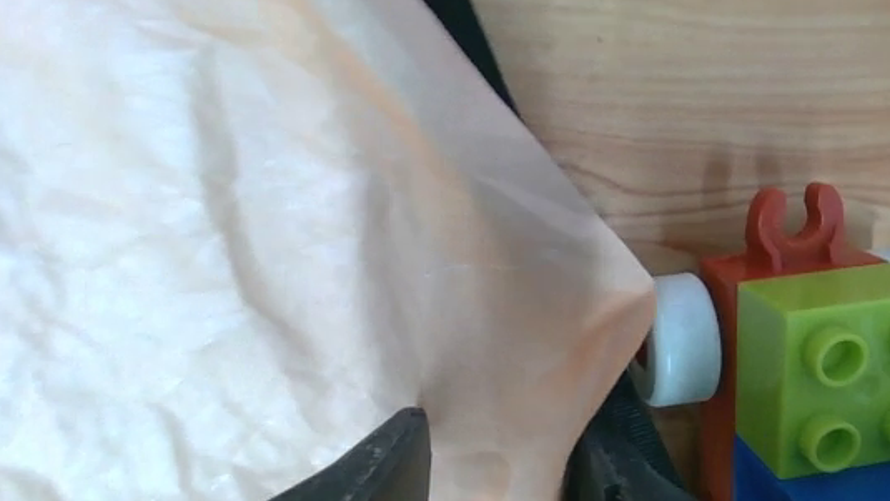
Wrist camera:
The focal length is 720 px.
| end effector to the paper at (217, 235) axial | 2 centimeters |
| left or right from the gripper to the paper | Left |
